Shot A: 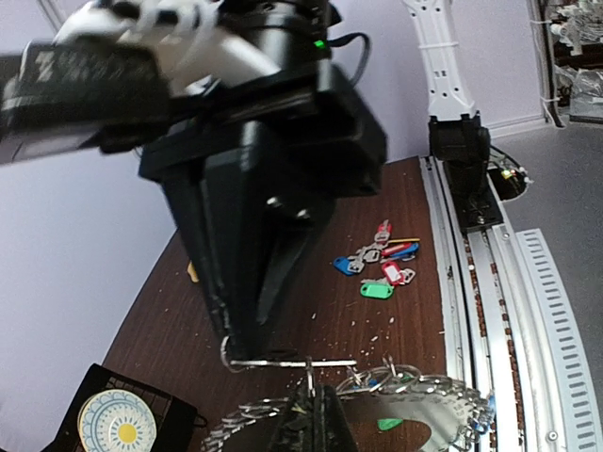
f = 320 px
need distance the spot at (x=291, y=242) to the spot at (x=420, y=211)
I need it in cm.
42.6 cm
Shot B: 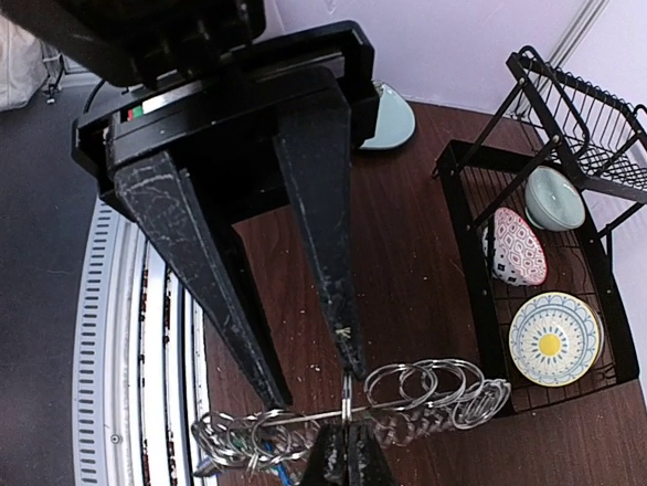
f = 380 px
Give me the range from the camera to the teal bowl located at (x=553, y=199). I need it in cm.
53.6 cm
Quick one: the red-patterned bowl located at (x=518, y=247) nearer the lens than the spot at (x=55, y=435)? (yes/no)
No
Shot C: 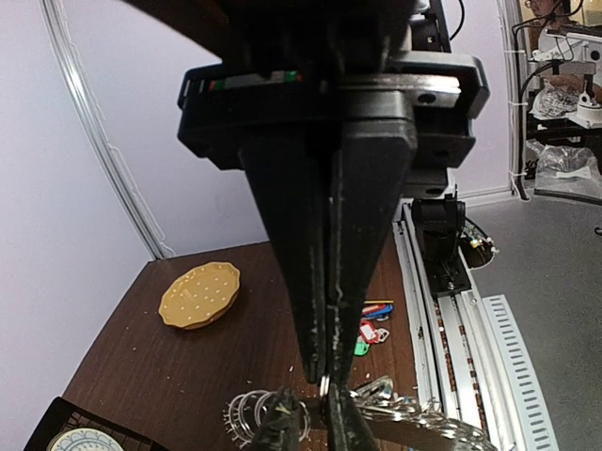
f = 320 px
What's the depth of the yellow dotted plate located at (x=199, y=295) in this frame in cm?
64.3 cm
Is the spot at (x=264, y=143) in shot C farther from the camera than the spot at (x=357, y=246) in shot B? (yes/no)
No
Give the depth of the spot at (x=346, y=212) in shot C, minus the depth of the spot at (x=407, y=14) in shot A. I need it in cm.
-39.3 cm
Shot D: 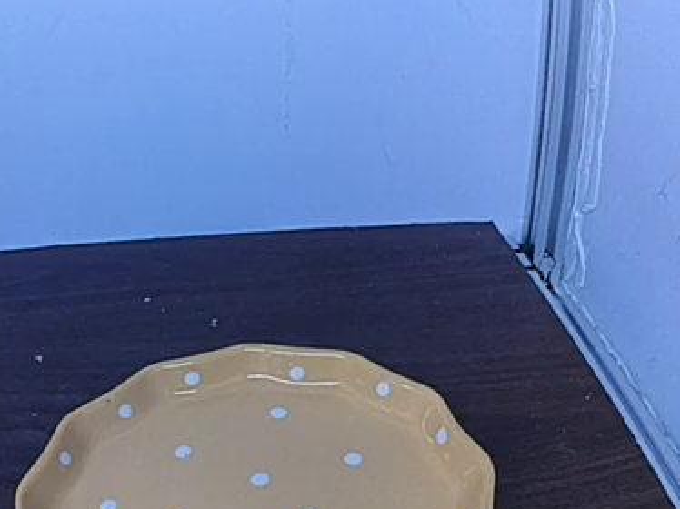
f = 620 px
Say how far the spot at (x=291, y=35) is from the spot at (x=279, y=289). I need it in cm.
18.8 cm
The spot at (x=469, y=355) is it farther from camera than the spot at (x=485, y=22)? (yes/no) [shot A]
No
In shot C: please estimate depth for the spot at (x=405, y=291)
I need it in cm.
51.7 cm
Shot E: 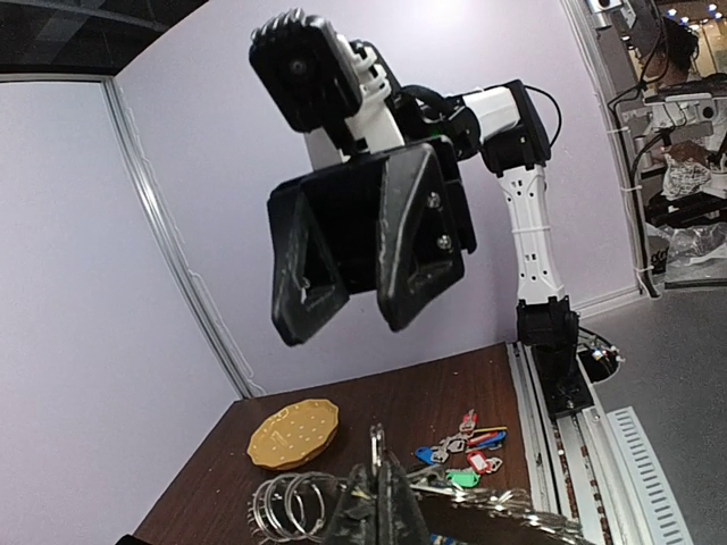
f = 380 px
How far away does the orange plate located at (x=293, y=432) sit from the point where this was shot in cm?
70.2 cm
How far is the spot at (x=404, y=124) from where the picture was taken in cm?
27.2 cm
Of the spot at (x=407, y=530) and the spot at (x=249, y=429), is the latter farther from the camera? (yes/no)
Yes
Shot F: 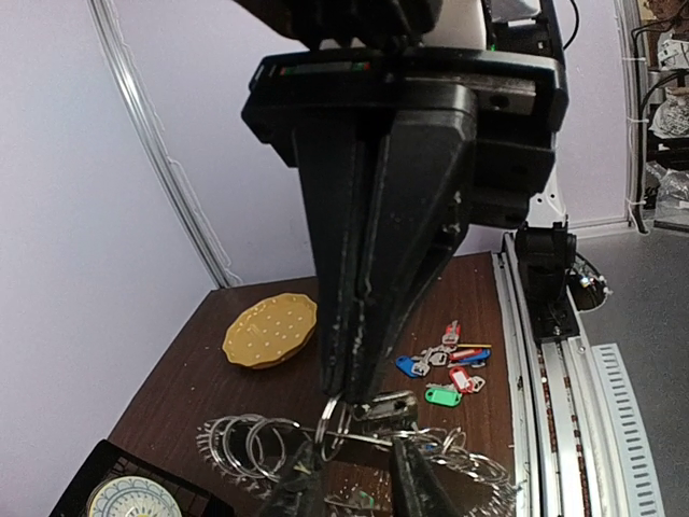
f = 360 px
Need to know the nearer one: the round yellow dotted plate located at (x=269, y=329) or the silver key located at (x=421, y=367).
The silver key
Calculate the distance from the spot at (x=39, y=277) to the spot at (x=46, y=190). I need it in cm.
16.7 cm
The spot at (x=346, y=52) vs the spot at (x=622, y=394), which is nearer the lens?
The spot at (x=346, y=52)
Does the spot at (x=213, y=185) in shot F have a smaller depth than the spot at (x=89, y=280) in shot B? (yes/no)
No
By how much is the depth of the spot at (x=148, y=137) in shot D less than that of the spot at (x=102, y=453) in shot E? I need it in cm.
9.2 cm
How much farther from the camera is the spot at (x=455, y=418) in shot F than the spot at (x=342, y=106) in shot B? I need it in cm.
31.1 cm
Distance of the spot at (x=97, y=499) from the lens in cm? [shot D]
23.4 cm
